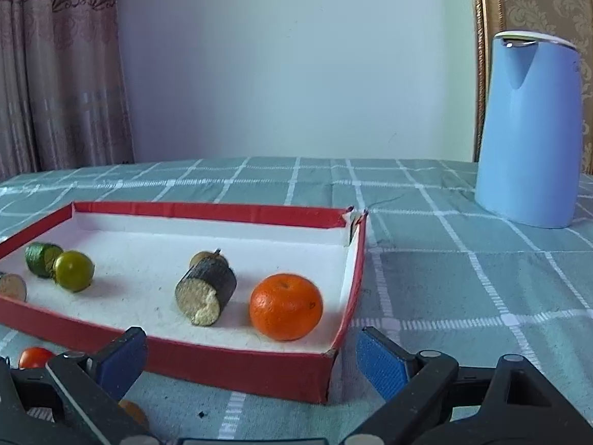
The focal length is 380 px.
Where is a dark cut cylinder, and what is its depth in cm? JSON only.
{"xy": [204, 291], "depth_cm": 24.2}
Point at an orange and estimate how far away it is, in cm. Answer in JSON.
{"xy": [286, 307], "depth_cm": 21.8}
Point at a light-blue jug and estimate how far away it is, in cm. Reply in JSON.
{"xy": [533, 123], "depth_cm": 33.4}
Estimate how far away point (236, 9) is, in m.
1.06
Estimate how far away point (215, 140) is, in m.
1.28
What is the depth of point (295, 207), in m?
0.34
